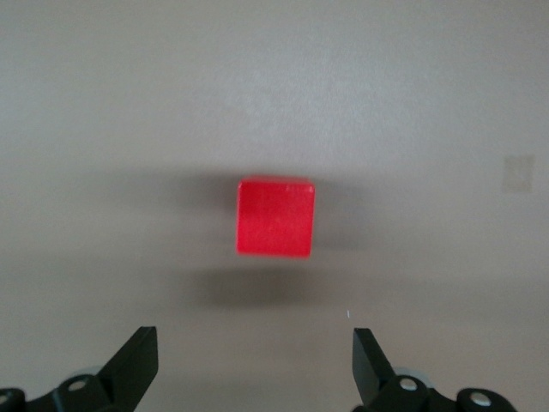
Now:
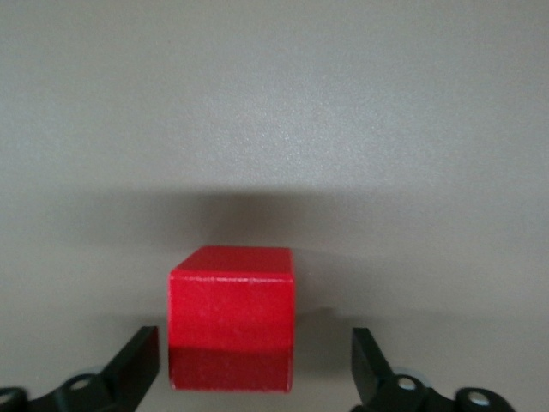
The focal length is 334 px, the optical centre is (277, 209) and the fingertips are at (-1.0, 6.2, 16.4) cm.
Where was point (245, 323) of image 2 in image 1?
[283, 214]
